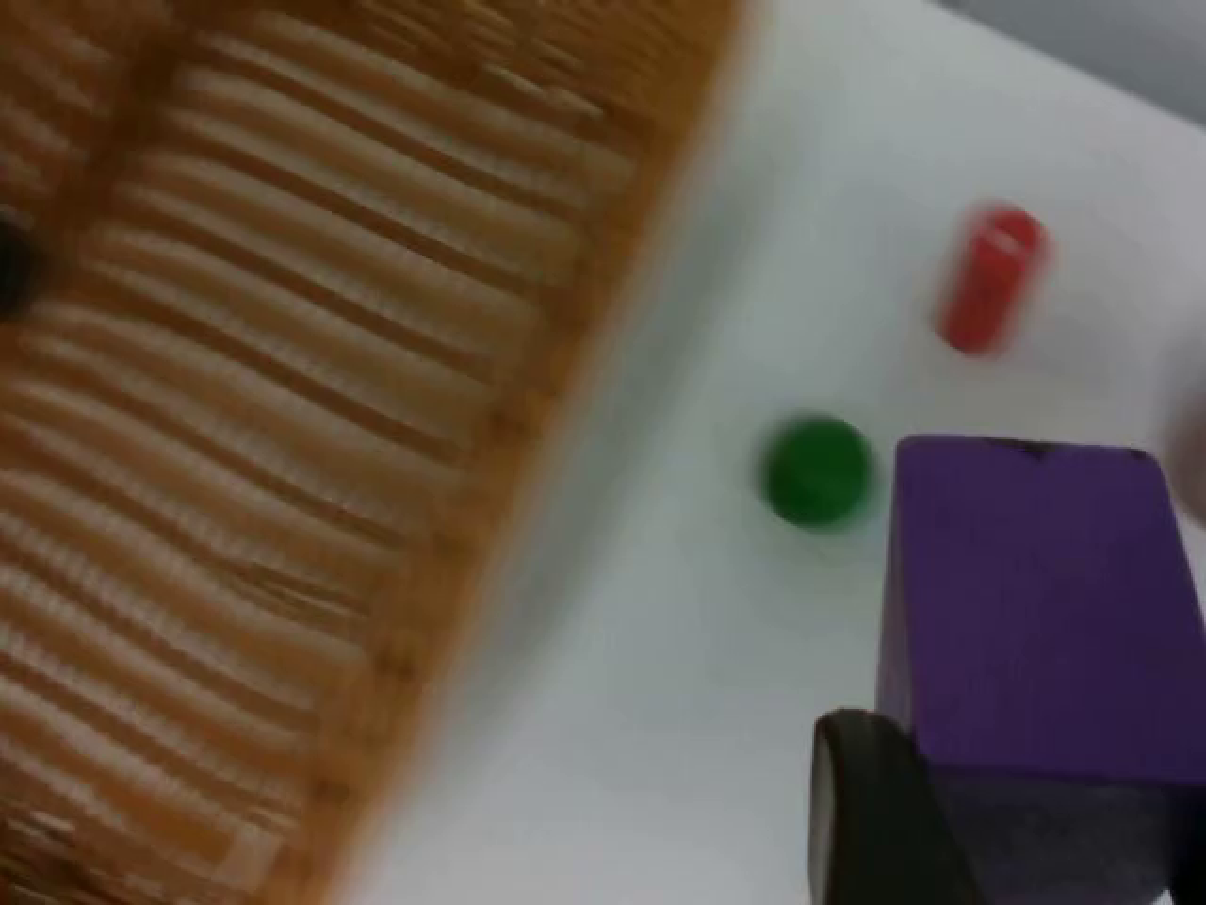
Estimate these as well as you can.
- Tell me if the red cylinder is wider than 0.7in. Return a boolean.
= true
